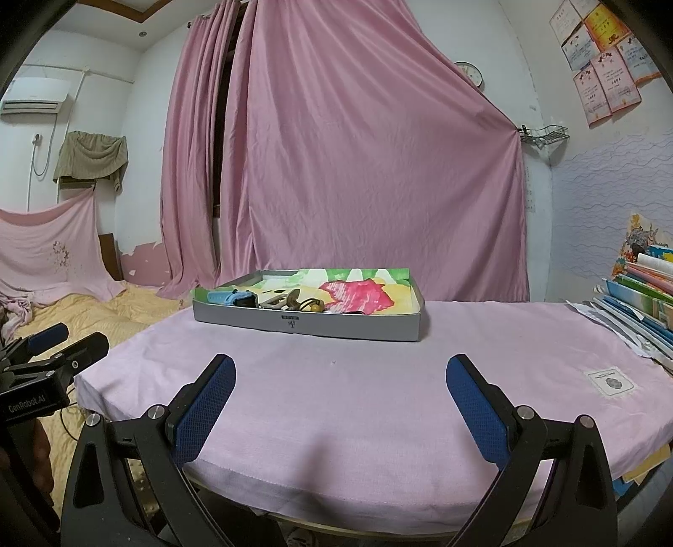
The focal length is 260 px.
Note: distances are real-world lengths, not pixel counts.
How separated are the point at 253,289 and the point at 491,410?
20.62 inches

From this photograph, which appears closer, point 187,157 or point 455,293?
point 455,293

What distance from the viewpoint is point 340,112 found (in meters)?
1.096

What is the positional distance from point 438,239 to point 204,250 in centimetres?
139.0

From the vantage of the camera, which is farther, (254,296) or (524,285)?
(524,285)

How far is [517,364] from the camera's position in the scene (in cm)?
22.7

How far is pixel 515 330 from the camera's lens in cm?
31.1

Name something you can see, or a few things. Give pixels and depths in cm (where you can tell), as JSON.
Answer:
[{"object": "shallow grey tray", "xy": [307, 324], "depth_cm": 32.3}, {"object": "blue watch", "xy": [229, 298], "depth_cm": 35.6}, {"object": "white tag", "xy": [608, 381]}, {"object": "pink-covered table", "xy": [358, 400], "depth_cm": 20.5}]

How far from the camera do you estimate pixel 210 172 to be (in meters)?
1.375

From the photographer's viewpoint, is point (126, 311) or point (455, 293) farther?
point (126, 311)

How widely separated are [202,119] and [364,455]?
1828 millimetres

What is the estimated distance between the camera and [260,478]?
0.400 feet

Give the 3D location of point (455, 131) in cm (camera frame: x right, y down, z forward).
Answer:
(55.5, -72.7, 98.8)

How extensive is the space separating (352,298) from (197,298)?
275mm

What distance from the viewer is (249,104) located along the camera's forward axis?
3.607ft

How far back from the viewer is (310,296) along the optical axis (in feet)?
1.611

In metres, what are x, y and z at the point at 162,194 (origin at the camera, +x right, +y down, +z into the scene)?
(-1.313, -0.663, 1.509)

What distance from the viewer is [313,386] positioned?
227mm
